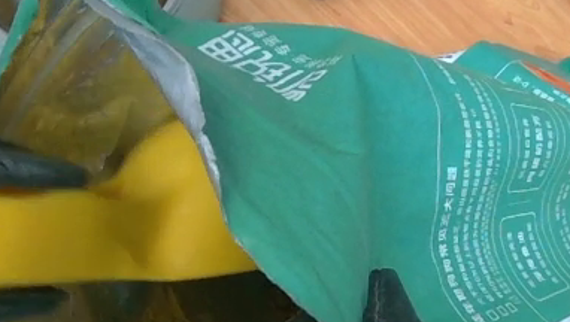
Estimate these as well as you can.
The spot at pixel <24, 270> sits 14.5 centimeters from the camera.
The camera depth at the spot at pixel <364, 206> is 12.6 centimeters.
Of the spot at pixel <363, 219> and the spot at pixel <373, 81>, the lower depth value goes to the spot at pixel <363, 219>.
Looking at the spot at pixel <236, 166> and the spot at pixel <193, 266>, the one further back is the spot at pixel <193, 266>.
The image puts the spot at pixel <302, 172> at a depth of 11.7 centimeters.
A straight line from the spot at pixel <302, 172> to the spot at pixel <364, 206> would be 1.7 centimeters long.
